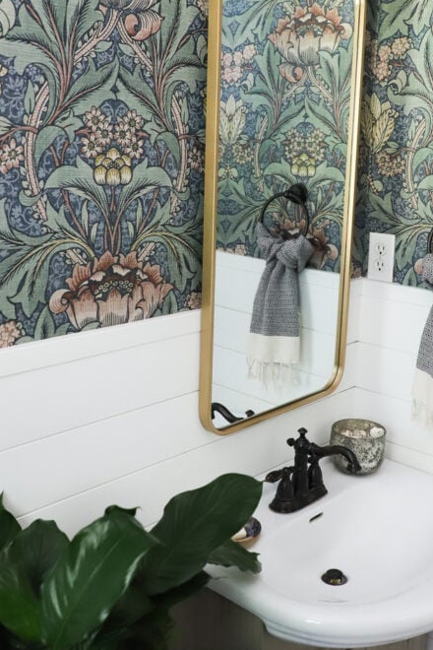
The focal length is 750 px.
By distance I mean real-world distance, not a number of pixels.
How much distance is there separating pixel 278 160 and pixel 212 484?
716 mm

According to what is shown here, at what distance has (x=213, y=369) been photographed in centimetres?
155

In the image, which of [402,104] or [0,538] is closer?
[0,538]

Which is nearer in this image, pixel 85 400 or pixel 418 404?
pixel 85 400

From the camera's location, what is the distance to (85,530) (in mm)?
985

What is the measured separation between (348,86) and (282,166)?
310 millimetres

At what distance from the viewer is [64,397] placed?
1310 mm

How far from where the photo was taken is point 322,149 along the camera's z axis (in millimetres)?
1707

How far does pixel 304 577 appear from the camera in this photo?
5.12 ft

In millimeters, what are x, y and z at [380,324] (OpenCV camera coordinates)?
(422, -2, 1922)

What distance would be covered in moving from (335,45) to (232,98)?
1.26ft

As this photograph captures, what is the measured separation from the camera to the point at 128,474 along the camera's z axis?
1447 millimetres

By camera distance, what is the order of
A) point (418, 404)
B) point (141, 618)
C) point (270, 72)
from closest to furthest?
point (141, 618), point (270, 72), point (418, 404)

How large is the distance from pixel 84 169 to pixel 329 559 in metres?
0.97

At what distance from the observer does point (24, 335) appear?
124cm

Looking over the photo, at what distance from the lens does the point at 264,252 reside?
1601mm

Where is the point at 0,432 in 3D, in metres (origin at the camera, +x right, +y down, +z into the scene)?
(-0.34, 0.17, 1.23)

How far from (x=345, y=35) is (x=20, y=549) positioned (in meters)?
1.29

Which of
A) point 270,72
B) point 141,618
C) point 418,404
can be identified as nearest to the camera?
point 141,618

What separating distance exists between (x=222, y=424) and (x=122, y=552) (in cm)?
67

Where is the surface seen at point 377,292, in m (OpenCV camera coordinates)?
(0.41, -0.09, 1.92)

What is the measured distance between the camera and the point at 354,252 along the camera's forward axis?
75.1 inches

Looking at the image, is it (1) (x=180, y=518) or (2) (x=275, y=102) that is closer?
(1) (x=180, y=518)
